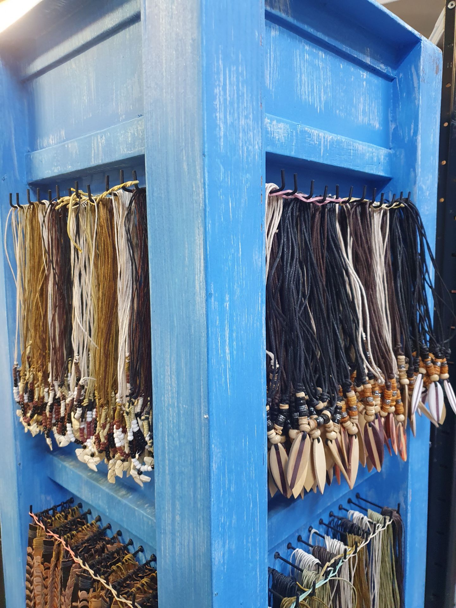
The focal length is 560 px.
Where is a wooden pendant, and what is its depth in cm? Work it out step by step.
Pixel: (298, 463)
Opposite edges: (294, 497), (303, 433)
Apparent size = √((303 - 294)² + (497 - 433)²) = 65 px
Physical size ≈ 5.2 cm
Depth = focal length · physical size / apparent size = 560 · 5.2 / 65 = 44.8 cm
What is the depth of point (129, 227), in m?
0.45
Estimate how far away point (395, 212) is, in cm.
57.3
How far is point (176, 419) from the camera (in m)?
0.40
